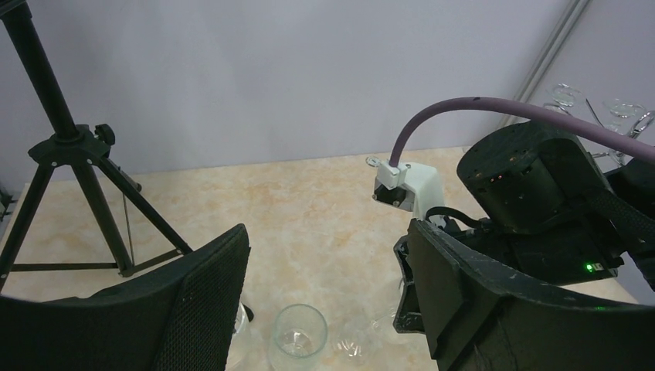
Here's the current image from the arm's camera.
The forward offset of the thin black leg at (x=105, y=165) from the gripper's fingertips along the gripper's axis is 16.7 cm.
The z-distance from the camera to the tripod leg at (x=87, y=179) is 37.7 cm.
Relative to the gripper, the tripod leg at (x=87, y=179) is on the left.
